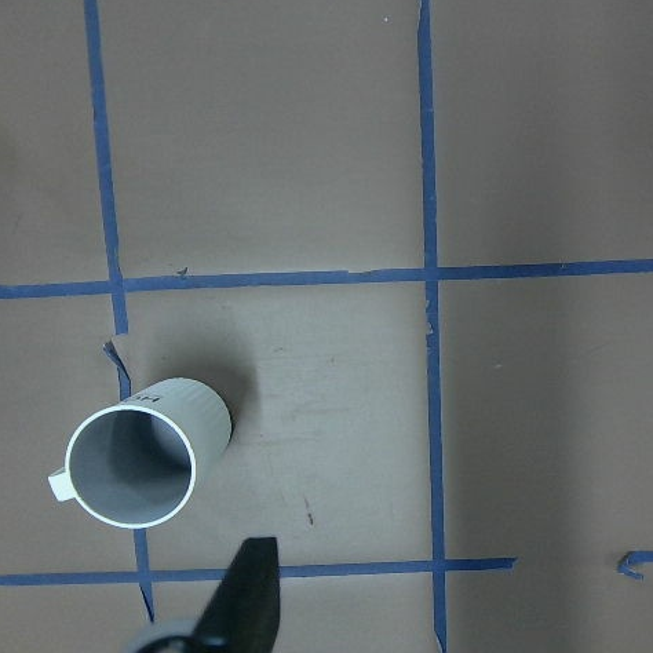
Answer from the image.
<question>For someone facing the lens head-on, which arm, left or right, could reach the tape lines located at x=429, y=199 without crossing their body?</question>
<answer>left</answer>
<question>Is it accurate to tell a viewer of this photo that the tape lines located at x=429, y=199 sits on the left side of the cup located at x=131, y=467?</question>
<answer>no</answer>
